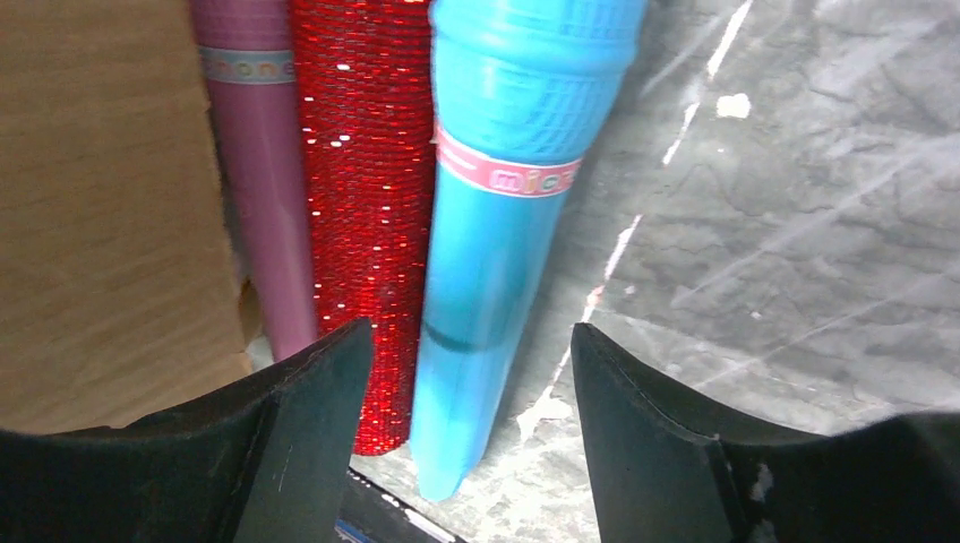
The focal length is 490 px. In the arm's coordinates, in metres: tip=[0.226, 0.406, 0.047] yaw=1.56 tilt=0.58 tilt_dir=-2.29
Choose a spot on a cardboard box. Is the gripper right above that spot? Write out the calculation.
Cardboard box: at (121, 330)
Where the gripper would land: (470, 330)
Error right in the image ≈ -0.074 m
Error up in the image ≈ 0.011 m
Image right, in the arm's axes = (cos(yaw), sin(yaw)) = (cos(1.56), sin(1.56)) = (0.011, 1.000)
Image up, in the arm's axes = (-sin(yaw), cos(yaw)) = (-1.000, 0.011)
Move = error right · image right + error up · image up = -0.074 · (0.011, 1.000) + 0.011 · (-1.000, 0.011) = (-0.012, -0.074) m
Target = tip + move = (0.226, 0.406) + (-0.012, -0.074) = (0.214, 0.332) m
Distance to move = √((-0.012)² + (-0.074)²) = 0.075 m
Lined up (within 0.02 m)? 0.075 ≥ 0.02, so no
